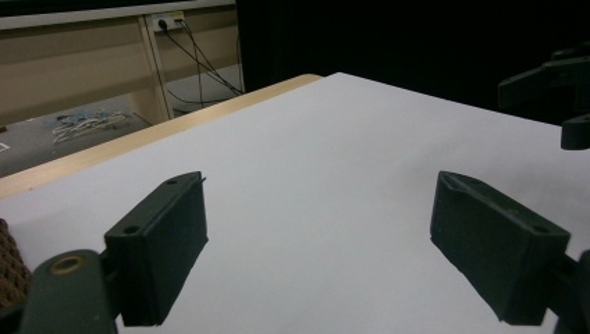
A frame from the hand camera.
How far does the camera sit from pixel <555, 148>, in m? Tell me briefly.
Answer:
It's about 0.41 m away.
depth from camera for pixel <77, 78>
(Unit: m) Tell me briefly.
Answer:
Roughly 1.35 m from the viewpoint.
For this image, determine the depth of pixel <283, 70>. (Unit: m) Tell me briefly.
Answer:
Close to 1.47 m.
Which lies at a shorter distance from the camera: pixel <103, 84> or pixel <422, 317>? Tell me briefly.
Answer:
The nearer one is pixel <422, 317>.
Taking depth into account, what's the distance between pixel <77, 78> and pixel <422, 317>, in m? Tell me briefly.
Answer:
Close to 1.64 m.
the depth at pixel <89, 25>, in m? Tell me briefly.
Answer:
Looks like 1.29 m.
From where this photo was taken, how far away is pixel <46, 112>, in m? Tell me briefly.
Answer:
Maybe 1.33 m.
